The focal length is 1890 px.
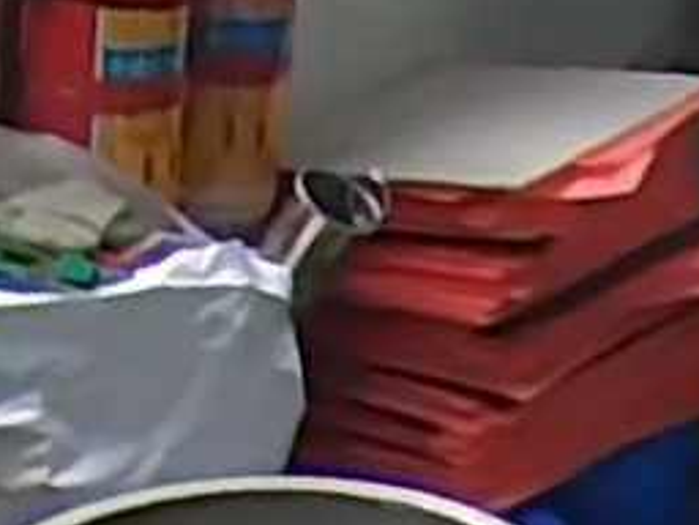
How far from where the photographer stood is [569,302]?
174.2cm

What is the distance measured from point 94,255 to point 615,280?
0.649 metres

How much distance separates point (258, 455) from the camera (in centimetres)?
118.0

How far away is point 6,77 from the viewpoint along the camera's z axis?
4.489 feet

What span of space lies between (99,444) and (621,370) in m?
0.869

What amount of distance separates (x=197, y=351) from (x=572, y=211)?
1.989ft

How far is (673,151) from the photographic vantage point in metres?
1.895

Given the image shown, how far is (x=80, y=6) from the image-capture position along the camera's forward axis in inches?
53.12

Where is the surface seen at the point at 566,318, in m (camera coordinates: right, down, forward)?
(0.199, 0.051, 1.734)

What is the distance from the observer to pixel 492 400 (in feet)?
5.524

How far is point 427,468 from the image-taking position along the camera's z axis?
171.5 cm

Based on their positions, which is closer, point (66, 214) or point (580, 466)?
point (66, 214)

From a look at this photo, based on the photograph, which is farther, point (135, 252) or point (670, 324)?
point (670, 324)

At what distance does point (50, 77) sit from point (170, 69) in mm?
88

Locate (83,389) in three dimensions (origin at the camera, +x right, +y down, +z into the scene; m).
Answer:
(-0.158, 0.075, 1.124)

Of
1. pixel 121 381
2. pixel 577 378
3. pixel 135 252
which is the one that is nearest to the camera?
pixel 121 381

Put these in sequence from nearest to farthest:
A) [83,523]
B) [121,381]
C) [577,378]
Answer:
[83,523] < [121,381] < [577,378]

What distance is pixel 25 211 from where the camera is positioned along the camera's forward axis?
131.3 centimetres

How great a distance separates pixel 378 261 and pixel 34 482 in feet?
2.073

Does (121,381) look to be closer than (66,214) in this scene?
Yes

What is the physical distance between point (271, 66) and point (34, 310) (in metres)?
0.435

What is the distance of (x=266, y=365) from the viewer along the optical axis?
120.3 cm

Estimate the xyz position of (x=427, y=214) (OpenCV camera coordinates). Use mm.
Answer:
(69, -42, 1672)
